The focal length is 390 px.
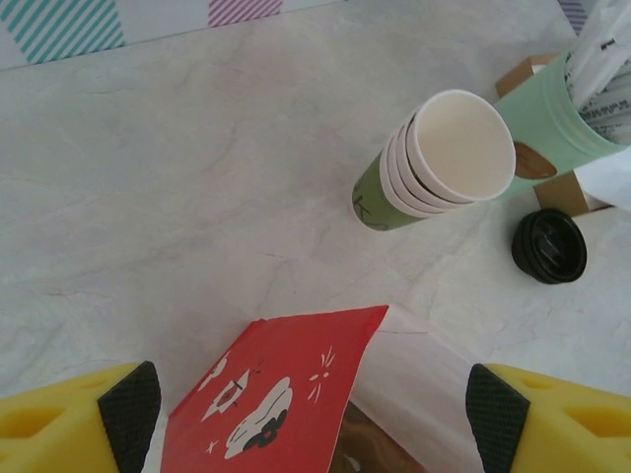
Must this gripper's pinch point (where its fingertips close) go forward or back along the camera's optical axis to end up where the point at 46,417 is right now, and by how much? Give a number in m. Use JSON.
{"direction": "back", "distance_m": 0.021}

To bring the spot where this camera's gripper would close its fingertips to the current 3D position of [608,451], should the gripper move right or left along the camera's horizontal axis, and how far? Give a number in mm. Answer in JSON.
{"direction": "right", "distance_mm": 44}

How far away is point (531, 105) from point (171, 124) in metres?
0.348

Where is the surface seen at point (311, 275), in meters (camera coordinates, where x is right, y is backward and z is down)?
(0.001, -0.392, 0.038)

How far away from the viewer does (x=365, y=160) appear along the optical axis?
17.29 inches

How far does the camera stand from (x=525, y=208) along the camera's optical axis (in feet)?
1.614

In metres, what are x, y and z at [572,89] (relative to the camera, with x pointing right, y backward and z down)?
(0.223, -0.325, -0.126)

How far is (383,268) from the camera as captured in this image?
0.416 m

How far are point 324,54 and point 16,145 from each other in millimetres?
329

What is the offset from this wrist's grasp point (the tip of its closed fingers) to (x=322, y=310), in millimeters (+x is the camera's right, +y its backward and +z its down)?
(12, -295, 38)

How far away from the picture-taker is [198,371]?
1.120 ft

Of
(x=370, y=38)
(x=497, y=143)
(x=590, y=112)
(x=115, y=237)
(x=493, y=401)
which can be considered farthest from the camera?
(x=370, y=38)

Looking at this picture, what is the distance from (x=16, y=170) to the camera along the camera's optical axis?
336 mm

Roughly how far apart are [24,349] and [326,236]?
28.2 cm

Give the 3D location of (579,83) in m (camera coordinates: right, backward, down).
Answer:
(0.222, -0.316, -0.128)

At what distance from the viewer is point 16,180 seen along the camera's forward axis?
334 mm

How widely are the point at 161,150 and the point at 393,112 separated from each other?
0.885ft

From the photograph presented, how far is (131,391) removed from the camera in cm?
8.1

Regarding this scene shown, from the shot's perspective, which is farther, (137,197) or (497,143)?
(137,197)

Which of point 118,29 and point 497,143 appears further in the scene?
point 118,29

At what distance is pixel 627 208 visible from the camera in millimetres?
459

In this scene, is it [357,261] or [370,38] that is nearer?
[357,261]

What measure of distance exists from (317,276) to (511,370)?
0.312 metres

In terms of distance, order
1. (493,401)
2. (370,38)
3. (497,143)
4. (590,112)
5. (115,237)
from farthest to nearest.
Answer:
(370,38), (590,112), (115,237), (497,143), (493,401)

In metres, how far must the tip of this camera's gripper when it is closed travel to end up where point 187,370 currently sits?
0.282

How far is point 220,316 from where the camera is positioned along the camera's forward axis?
35.8 centimetres

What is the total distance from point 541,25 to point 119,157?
2.047ft
